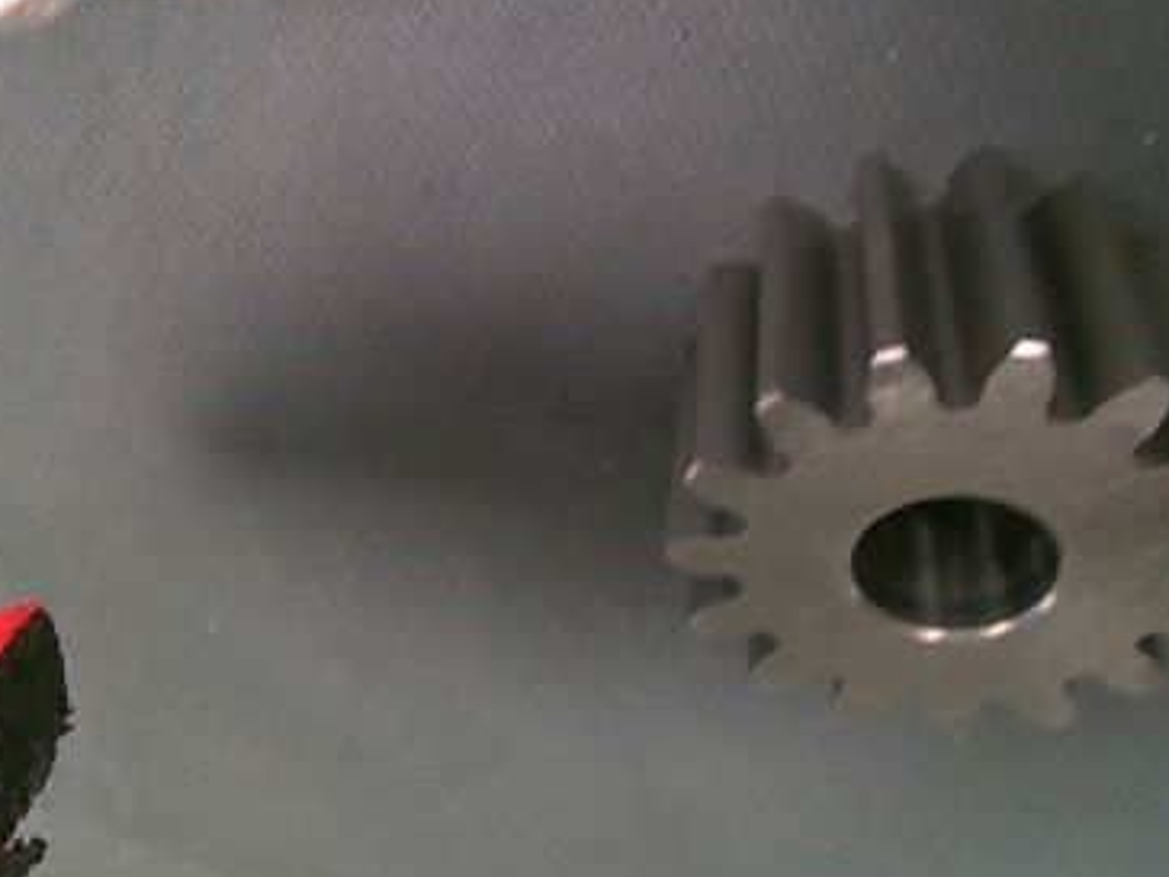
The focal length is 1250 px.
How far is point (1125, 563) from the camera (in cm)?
8.8
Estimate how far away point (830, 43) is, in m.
0.093
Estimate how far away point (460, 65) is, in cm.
9.9
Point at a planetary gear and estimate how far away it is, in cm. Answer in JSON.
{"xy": [961, 444], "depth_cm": 8.4}
